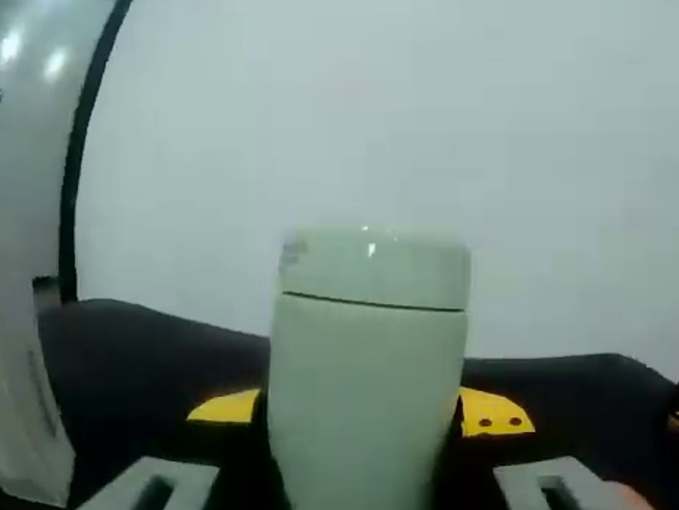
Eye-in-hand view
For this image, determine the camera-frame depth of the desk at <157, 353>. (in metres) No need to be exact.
0.40 m
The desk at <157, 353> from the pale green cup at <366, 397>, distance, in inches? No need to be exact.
17 in
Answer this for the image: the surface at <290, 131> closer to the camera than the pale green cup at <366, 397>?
Nope
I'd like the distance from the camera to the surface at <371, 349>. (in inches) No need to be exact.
3 in
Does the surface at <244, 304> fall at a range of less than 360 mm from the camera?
Nope
